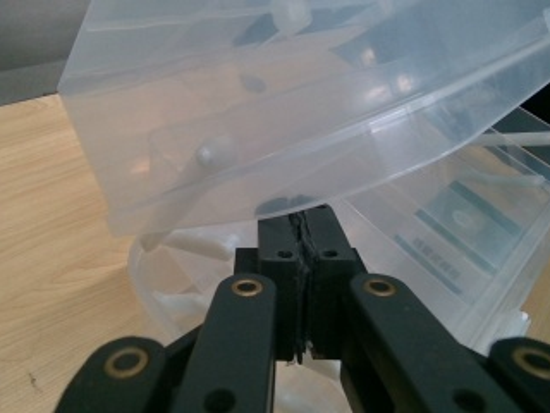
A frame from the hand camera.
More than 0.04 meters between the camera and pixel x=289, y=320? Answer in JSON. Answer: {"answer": true}
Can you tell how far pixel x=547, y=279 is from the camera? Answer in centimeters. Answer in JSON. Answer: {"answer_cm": 42.9}
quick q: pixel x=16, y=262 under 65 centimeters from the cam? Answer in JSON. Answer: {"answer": true}
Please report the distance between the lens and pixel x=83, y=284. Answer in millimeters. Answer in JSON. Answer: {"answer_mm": 292}
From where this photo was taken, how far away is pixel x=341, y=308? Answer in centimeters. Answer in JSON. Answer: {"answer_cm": 8.0}
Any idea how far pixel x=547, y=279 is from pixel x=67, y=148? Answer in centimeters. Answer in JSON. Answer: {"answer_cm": 54.2}
